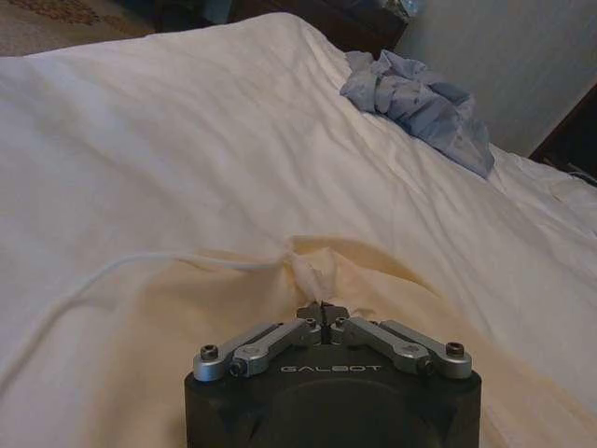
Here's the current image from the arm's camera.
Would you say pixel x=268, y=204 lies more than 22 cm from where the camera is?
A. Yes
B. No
A. Yes
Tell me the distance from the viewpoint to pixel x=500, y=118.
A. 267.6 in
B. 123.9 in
B. 123.9 in
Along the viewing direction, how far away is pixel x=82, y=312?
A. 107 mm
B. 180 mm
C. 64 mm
B. 180 mm
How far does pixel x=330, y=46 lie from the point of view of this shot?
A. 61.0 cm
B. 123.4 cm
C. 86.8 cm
B. 123.4 cm
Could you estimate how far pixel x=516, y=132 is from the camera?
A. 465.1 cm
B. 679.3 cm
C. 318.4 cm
C. 318.4 cm
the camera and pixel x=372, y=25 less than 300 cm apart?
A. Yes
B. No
A. Yes
